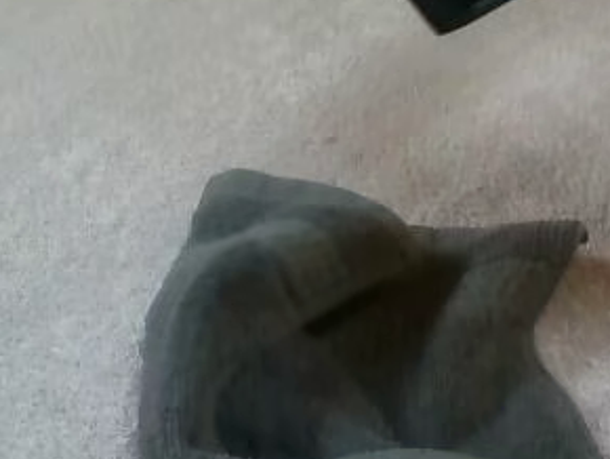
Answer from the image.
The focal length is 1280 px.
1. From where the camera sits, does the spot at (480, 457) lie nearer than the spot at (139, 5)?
yes
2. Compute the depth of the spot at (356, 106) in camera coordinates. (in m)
about 0.511 m
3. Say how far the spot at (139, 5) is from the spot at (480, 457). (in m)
about 0.274 m
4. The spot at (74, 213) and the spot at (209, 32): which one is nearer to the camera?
the spot at (74, 213)
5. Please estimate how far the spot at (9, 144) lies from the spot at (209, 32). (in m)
about 0.104 m
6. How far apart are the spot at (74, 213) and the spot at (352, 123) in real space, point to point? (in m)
about 0.114 m
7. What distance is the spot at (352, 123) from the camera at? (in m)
about 0.503 m
